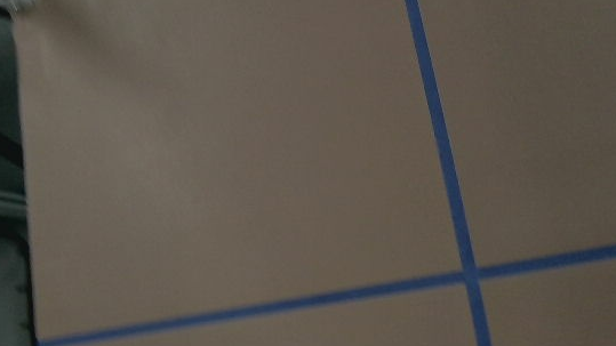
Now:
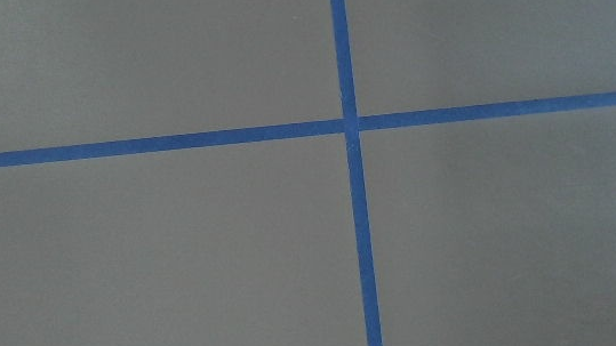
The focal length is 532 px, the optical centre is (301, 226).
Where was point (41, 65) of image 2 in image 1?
[209, 245]
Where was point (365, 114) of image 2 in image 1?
[484, 264]
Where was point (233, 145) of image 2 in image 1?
[366, 300]
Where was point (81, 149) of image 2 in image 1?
[244, 311]
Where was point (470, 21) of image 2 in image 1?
[580, 165]
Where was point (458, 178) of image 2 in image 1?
[587, 319]
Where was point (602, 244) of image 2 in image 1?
out of view
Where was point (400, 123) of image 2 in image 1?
[520, 269]
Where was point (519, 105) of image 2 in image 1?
out of view
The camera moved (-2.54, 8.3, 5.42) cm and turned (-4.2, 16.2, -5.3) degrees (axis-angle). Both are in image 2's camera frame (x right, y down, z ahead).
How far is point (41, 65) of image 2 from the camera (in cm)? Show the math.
In image 1: (209, 245)
Lens distortion: small
Corrected for the turn = (209, 245) rotated by (4.2, -16.2, 5.3) degrees = (42, 189)
Disparity in y = 189 - 65 = 124 px
Pixels from centre = 189 - 226 = -37 px
Depth = (focal length * move down - pixels from centre * move ahead) / disparity = (532 * 8.3 - (-37) * 5.42) / 124 = (4415.6 - (-200.54)) / 124 = 4616.14 / 124 = 37.2 cm
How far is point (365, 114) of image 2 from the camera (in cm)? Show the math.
In image 1: (484, 264)
Lens distortion: small
Corrected for the turn = (484, 264) rotated by (4.2, -16.2, 5.3) degrees = (324, 233)
Disparity in y = 233 - 114 = 119 px
Pixels from centre = 233 - 226 = 7 px
Depth = (focal length * move down - pixels from centre * move ahead) / disparity = (532 * 8.3 - 7 * 5.42) / 119 = (4415.6 - 37.94) / 119 = 4377.66 / 119 = 36.8 cm
